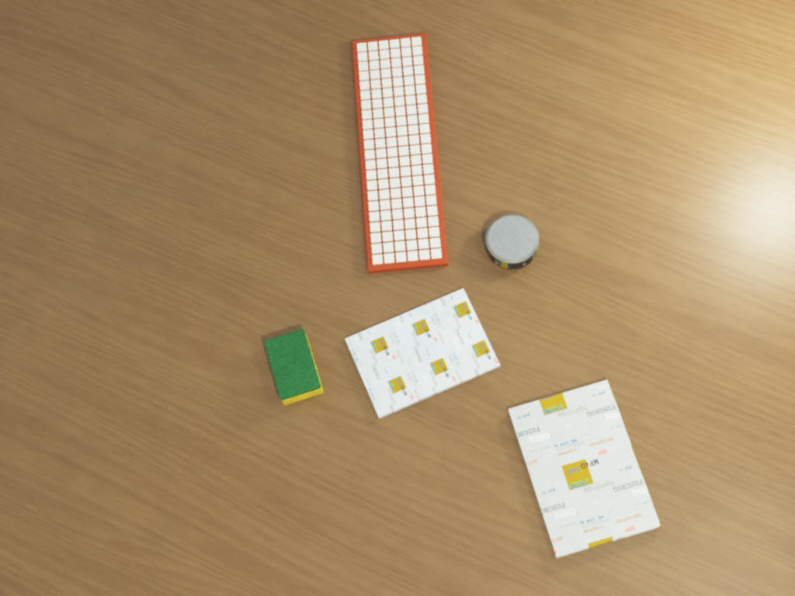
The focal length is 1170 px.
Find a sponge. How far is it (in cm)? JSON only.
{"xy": [293, 367], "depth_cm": 182.0}
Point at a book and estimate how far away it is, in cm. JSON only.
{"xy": [421, 353], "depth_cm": 183.6}
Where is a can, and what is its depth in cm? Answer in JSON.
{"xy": [512, 241], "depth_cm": 186.2}
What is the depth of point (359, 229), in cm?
192.9
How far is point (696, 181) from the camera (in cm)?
191.1
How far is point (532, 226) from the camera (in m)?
1.868
